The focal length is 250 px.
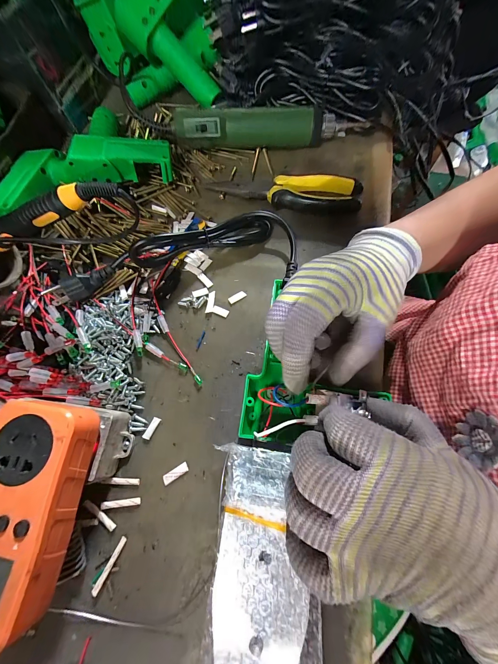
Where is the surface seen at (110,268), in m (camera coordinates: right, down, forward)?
(-0.145, -0.066, 0.261)

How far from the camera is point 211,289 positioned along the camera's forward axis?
273mm

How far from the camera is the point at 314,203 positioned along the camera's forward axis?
0.947 feet

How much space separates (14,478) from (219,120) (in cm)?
38.2

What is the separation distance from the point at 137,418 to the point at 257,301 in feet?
0.528

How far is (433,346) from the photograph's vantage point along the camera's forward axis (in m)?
0.201

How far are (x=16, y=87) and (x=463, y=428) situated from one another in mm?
606

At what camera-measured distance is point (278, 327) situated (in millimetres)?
176

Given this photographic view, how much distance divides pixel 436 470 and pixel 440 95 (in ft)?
1.590

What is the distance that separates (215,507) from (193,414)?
0.248ft

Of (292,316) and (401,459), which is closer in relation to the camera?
(401,459)

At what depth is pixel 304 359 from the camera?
16.3 centimetres

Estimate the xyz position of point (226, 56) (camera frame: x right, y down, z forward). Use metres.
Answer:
(-0.033, -0.393, 0.356)

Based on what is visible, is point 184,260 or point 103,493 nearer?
point 103,493

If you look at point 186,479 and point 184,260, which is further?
point 184,260

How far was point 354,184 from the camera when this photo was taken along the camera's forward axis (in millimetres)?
291

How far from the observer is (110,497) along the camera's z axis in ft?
0.686

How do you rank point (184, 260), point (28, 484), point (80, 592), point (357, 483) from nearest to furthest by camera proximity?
1. point (357, 483)
2. point (28, 484)
3. point (80, 592)
4. point (184, 260)

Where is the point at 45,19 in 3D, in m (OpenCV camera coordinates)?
(-0.238, -0.366, 0.292)

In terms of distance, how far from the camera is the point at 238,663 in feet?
0.468

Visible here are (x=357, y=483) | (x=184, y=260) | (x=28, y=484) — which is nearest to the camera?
(x=357, y=483)

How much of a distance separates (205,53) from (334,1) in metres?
0.176

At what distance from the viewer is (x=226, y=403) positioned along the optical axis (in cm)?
23.1
